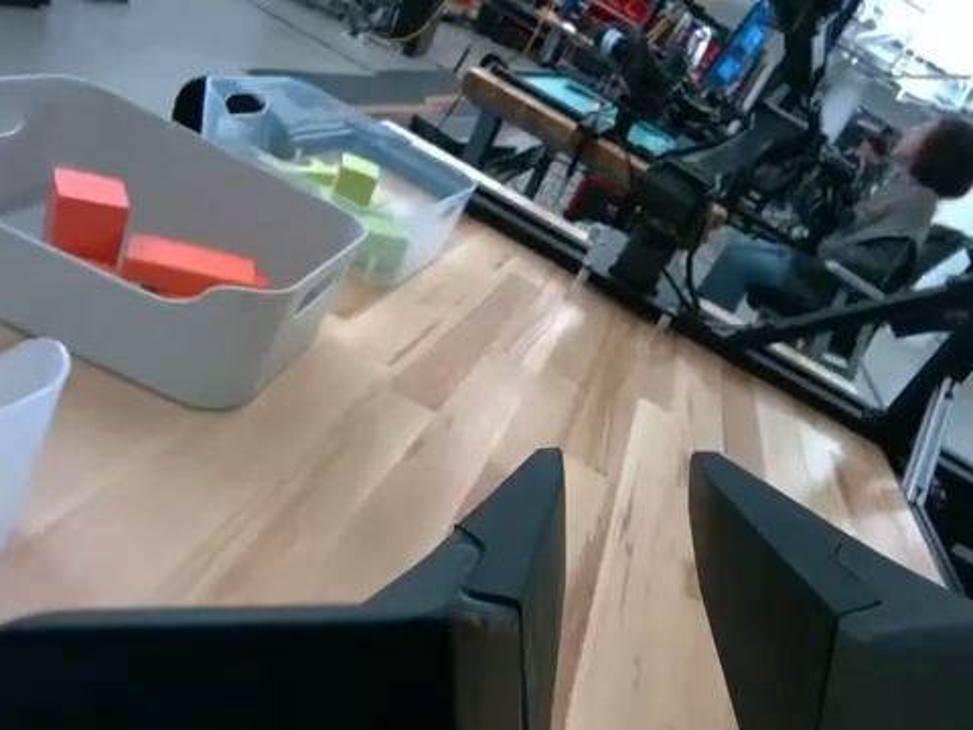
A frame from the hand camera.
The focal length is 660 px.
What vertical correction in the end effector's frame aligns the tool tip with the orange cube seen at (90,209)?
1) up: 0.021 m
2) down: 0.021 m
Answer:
1
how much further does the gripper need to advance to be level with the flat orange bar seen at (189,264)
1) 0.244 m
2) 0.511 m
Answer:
1
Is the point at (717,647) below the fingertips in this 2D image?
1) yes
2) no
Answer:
1
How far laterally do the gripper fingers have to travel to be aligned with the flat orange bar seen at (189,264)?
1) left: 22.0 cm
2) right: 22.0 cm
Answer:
1
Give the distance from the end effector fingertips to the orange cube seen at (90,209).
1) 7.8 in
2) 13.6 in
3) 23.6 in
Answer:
2
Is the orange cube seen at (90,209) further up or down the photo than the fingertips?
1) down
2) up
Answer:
2
